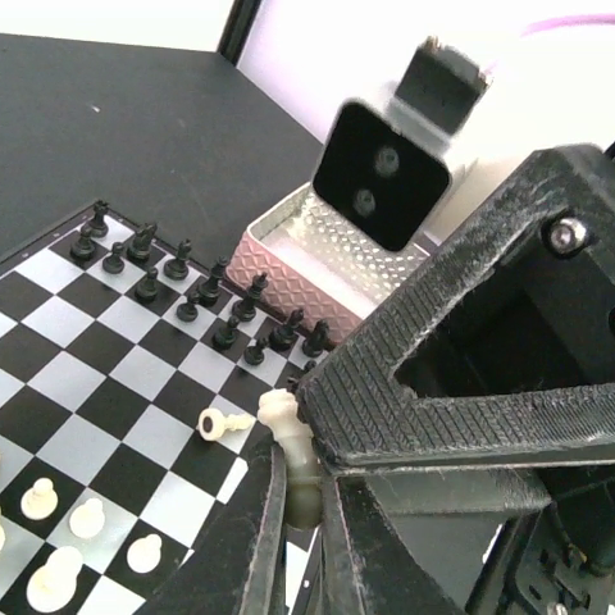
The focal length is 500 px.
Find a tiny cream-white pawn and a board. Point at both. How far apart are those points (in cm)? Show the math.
Tiny cream-white pawn: pixel (214, 423), depth: about 30.1 cm
Board: pixel (86, 381), depth: about 29.9 cm
Difference across the image: about 8.1 cm
Depth difference = 30.1 - 29.9 = 0.2 cm
Distance = sqrt(difference across the image^2 + depth difference^2) = sqrt(8.1^2 + 0.2^2) = 8.1 cm
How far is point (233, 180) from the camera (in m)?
0.558
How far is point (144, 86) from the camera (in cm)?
61.1
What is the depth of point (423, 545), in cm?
34.9
